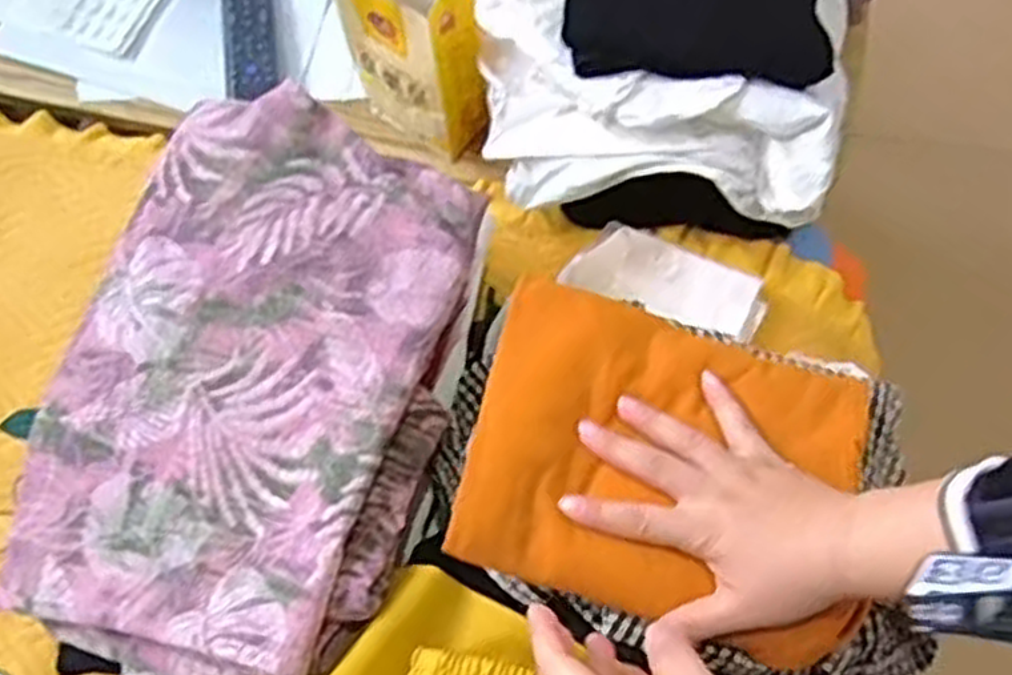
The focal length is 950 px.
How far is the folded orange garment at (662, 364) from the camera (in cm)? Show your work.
Edges: (460, 483), (865, 605)
True size ≈ 22.9 cm
Size in pixels = √((865 − 460)² + (605 − 483)²) = 423 px
Depth = focal length × true size ÷ size in pixels = 950 × 22.9 ÷ 423 = 51.4 cm
